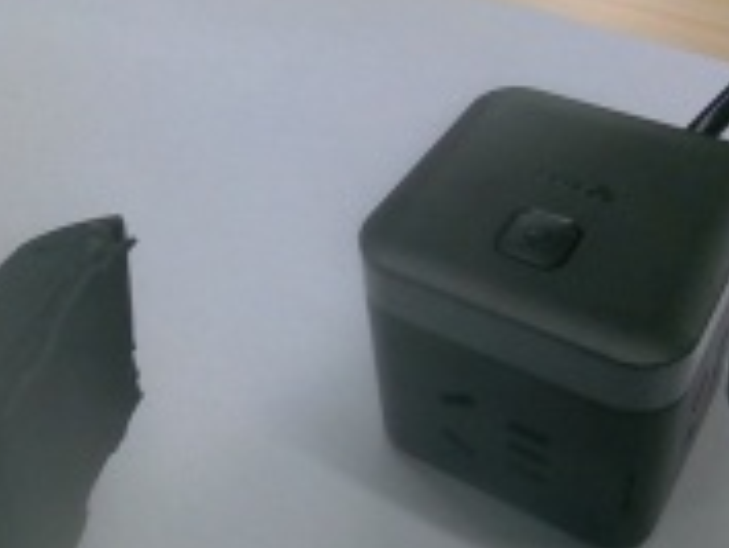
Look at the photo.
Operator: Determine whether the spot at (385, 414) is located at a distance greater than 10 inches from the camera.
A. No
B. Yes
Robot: A.
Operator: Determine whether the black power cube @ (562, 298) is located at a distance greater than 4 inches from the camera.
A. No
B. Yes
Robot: B.
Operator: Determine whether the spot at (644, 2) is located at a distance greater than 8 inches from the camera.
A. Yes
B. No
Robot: A.
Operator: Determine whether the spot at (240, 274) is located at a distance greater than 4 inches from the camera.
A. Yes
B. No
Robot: A.
